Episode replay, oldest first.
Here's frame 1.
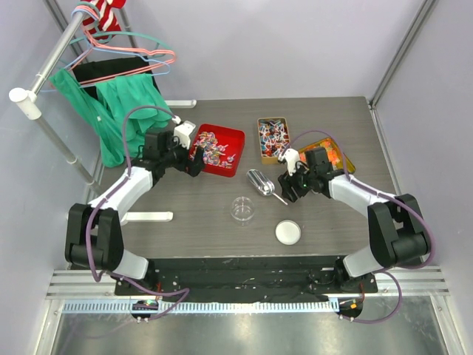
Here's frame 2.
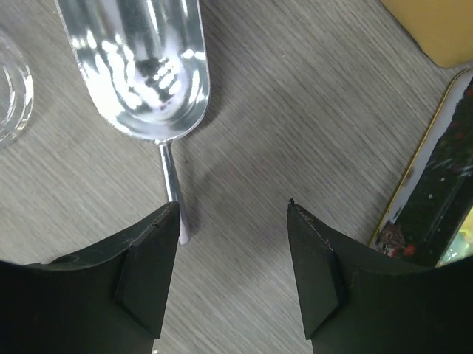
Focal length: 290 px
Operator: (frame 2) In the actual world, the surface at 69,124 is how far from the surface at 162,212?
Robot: They're about 10 cm apart.
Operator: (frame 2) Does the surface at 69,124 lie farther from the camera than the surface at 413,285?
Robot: yes
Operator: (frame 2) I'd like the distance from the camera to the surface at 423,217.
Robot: The depth is 14 cm.
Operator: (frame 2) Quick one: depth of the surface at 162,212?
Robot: Roughly 13 cm from the viewpoint.
